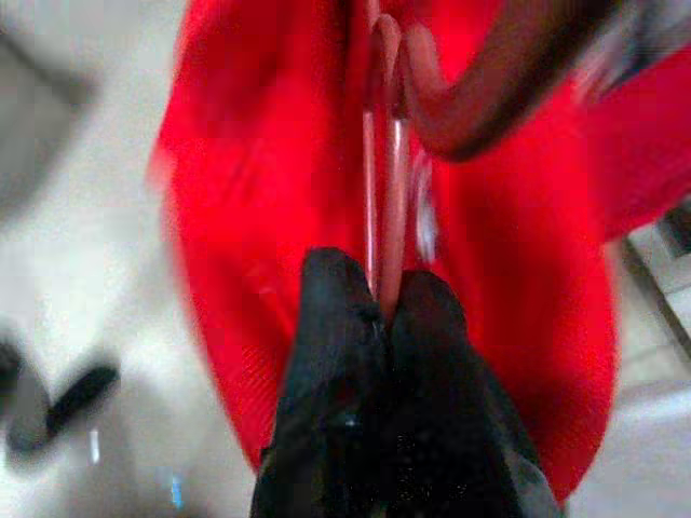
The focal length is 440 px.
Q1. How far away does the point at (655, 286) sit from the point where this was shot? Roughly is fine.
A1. 40 inches

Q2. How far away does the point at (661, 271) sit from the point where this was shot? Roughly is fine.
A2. 38 inches

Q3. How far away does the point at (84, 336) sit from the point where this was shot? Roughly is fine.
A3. 28 inches

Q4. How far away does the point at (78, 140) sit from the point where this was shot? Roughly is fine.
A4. 34 inches

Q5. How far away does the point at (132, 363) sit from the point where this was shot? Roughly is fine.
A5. 28 inches

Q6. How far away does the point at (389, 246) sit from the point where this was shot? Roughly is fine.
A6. 3 inches

